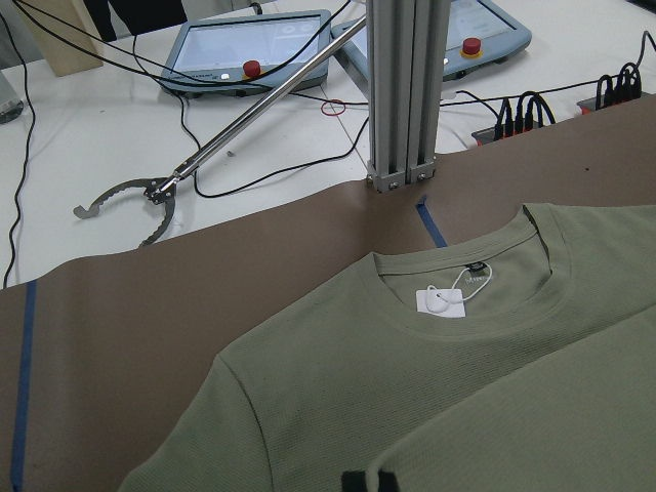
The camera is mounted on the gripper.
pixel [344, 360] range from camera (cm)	40
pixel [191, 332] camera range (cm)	43
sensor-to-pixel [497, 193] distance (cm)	50
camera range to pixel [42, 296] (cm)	47
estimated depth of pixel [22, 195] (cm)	72
